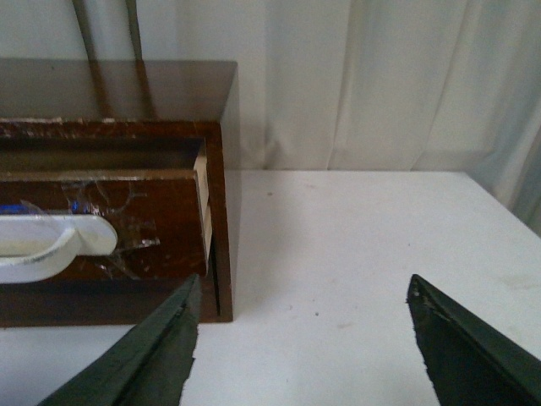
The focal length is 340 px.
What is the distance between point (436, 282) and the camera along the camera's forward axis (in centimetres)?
40.9

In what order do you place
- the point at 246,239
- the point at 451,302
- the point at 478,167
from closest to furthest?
1. the point at 451,302
2. the point at 246,239
3. the point at 478,167

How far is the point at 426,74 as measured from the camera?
53.0 centimetres

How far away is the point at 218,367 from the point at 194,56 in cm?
43.9

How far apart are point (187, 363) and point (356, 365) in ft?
0.878

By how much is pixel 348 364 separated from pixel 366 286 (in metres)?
0.112

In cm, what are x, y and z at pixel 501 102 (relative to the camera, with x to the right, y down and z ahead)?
(39.2, -17.7, 56.6)

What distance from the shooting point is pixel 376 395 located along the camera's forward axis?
0.946ft

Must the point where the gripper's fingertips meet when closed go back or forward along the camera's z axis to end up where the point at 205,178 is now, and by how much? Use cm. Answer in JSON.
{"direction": "forward", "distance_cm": 14.6}

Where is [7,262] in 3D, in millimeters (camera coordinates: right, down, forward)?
(-138, 29, 175)

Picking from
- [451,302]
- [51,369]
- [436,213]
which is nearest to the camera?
[451,302]

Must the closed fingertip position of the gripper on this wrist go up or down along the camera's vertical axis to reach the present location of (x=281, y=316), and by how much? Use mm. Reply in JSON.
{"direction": "down", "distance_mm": 95}

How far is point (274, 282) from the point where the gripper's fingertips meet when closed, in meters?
0.312

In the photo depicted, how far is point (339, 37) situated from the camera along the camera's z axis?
0.497 metres

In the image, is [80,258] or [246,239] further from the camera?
[246,239]

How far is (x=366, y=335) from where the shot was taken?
34.1 cm

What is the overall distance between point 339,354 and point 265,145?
1.316 feet

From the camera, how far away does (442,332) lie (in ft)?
0.271

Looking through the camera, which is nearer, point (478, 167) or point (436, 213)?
point (436, 213)

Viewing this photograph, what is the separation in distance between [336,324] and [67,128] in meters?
0.300

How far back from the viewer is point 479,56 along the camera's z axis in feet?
1.706

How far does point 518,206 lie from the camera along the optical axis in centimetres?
66.2

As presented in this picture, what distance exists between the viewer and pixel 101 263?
22.3cm

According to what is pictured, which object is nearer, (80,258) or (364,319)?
(80,258)

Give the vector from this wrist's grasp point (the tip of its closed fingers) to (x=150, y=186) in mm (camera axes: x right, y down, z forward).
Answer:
(-78, -34, 94)

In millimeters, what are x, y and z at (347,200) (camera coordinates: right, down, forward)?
(131, -12, 574)

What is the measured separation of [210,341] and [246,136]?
15.06 inches
